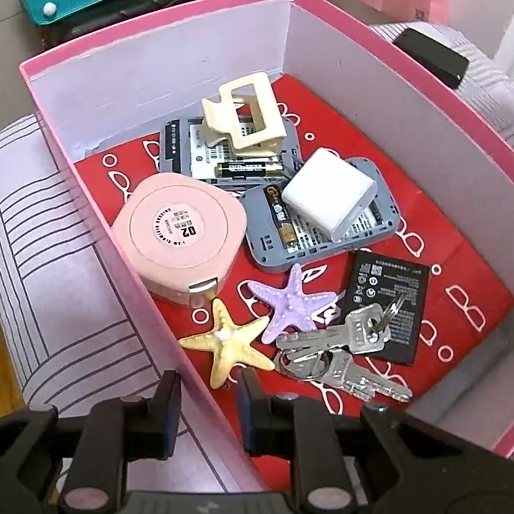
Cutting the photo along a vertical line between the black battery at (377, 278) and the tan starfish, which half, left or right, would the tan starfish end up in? left
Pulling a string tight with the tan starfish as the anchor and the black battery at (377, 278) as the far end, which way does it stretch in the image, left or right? right
